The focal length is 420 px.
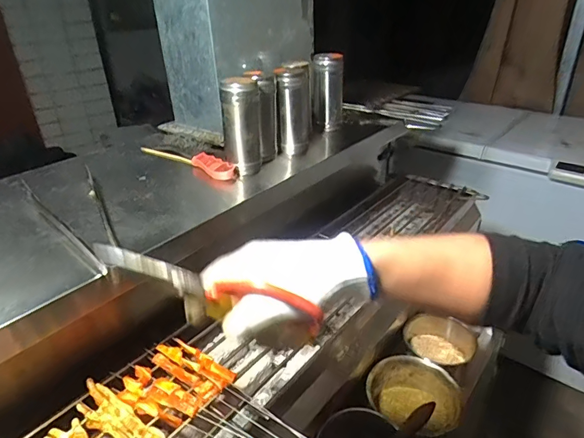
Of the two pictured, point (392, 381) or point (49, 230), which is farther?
point (392, 381)

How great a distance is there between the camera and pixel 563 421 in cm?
151.9

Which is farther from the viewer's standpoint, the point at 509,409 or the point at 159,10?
the point at 509,409

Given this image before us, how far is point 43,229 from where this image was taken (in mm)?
581

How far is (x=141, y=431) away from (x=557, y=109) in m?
2.354

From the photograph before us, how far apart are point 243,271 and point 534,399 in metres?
1.610

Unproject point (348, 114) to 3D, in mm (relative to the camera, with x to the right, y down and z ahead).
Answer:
(137, -255, 1033)

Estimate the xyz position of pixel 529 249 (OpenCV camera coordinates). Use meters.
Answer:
(0.219, 0.028, 0.388)

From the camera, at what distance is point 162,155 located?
80.7cm

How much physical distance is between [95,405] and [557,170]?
58.60 inches

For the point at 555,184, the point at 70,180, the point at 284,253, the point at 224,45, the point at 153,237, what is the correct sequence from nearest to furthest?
the point at 284,253 < the point at 153,237 < the point at 70,180 < the point at 224,45 < the point at 555,184

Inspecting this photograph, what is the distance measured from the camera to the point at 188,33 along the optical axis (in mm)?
771

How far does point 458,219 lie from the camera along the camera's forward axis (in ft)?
3.786

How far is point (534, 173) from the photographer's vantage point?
4.856ft

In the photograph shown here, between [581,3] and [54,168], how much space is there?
2465 mm

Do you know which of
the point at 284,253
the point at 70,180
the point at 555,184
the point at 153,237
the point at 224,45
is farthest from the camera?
the point at 555,184

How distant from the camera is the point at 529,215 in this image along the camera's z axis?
1.623 m

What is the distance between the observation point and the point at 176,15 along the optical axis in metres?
0.776

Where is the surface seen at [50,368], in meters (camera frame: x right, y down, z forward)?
(-0.341, 0.212, 0.596)

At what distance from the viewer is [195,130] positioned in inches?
34.67

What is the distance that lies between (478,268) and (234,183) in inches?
17.78

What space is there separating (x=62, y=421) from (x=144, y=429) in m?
0.106

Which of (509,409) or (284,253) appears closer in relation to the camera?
(284,253)
